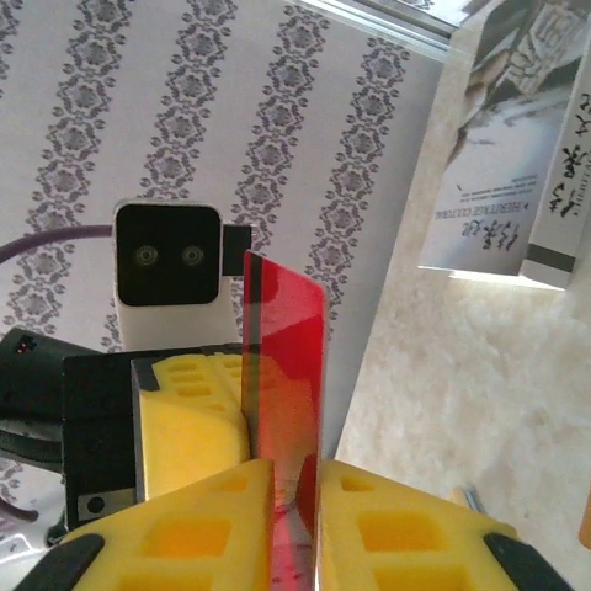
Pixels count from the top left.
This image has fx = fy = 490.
Q1. In the tool frame, what's the up-or-down component of the offset to the red plastic card from the tool axis in centimetres? Roughly is fine.
A1. Shift 3cm up to line up.

Q2. would 3cm of forward travel leave the gripper short of the red plastic card
A2. No.

